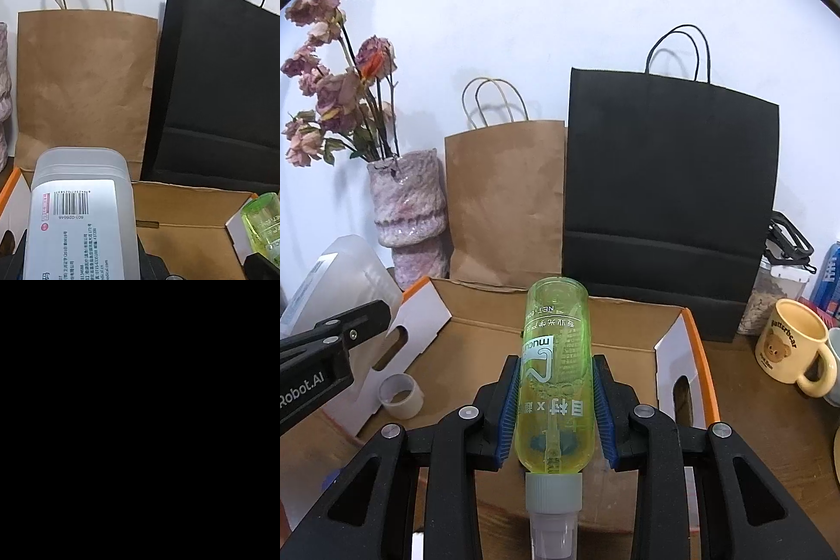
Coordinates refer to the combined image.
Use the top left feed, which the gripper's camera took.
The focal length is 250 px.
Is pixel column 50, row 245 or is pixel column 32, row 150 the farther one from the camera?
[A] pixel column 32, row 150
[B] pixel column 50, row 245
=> A
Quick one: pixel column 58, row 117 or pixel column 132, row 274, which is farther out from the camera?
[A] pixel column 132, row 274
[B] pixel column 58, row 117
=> B
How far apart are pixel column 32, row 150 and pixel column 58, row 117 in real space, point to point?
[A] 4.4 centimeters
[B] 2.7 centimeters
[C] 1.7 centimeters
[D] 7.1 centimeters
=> D
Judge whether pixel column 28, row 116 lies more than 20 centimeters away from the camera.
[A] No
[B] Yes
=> B
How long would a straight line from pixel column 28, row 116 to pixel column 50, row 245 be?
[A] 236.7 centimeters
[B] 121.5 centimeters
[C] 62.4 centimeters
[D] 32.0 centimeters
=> D
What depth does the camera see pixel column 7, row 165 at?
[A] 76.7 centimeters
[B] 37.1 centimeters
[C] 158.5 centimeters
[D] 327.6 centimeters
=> B
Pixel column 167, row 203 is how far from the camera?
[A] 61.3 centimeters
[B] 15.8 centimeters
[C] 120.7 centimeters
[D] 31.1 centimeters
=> D
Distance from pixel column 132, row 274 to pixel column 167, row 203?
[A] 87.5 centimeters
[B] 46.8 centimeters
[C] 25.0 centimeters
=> C
